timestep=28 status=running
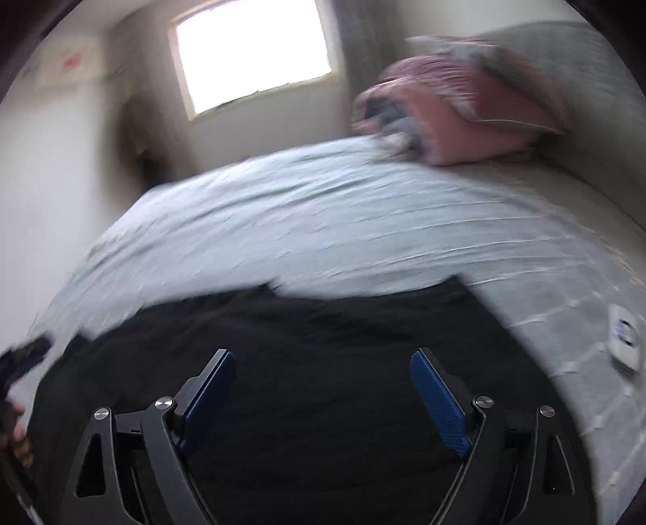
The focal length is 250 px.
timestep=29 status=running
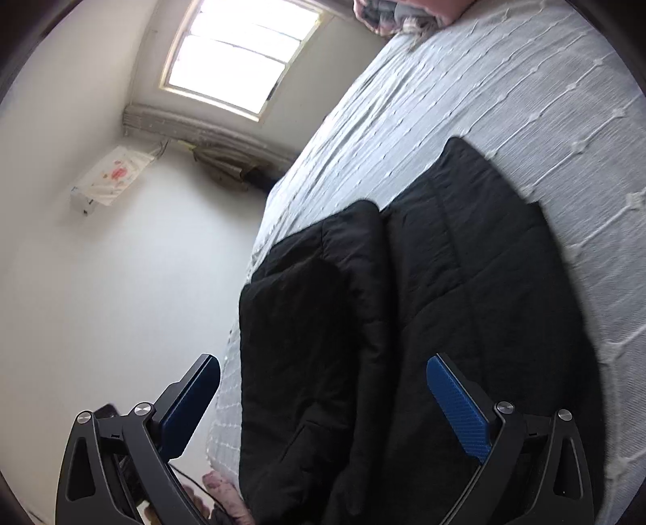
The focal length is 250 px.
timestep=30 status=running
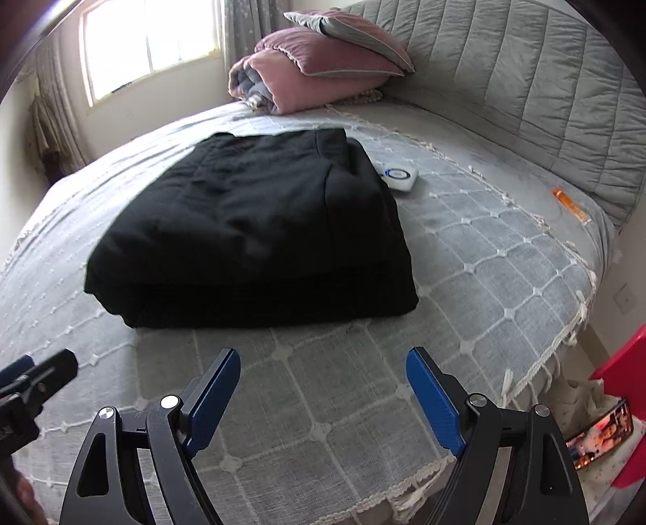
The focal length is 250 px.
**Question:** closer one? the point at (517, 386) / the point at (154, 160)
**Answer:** point at (517, 386)

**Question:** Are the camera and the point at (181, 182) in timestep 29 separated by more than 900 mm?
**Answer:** Yes.

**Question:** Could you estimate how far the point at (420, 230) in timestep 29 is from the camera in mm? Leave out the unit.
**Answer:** 217

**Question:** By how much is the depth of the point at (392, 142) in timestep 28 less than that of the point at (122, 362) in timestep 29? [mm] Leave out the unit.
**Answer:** 534

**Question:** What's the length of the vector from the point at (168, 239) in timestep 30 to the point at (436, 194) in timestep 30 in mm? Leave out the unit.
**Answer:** 338

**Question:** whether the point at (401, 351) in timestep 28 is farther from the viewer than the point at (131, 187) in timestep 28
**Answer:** No.

